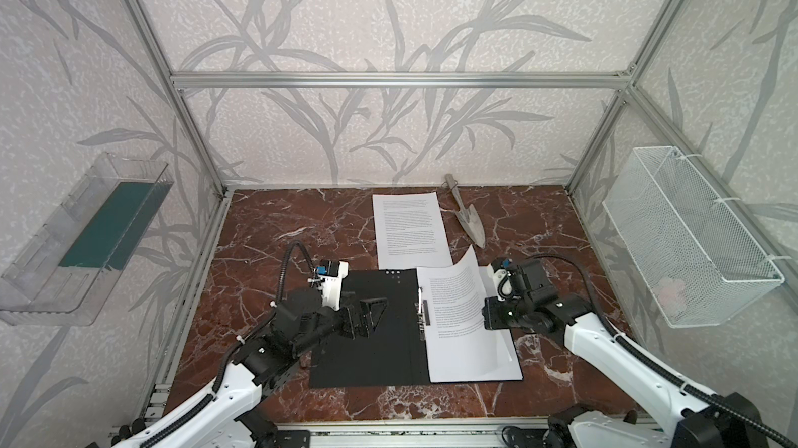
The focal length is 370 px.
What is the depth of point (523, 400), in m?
0.826
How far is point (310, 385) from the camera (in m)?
0.846
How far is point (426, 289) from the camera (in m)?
0.982
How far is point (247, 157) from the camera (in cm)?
118.2
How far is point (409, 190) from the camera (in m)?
1.242
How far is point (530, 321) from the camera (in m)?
0.636
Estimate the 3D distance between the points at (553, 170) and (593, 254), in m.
0.312
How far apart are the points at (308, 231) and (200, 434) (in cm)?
69.2
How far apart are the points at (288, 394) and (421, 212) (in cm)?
63.2
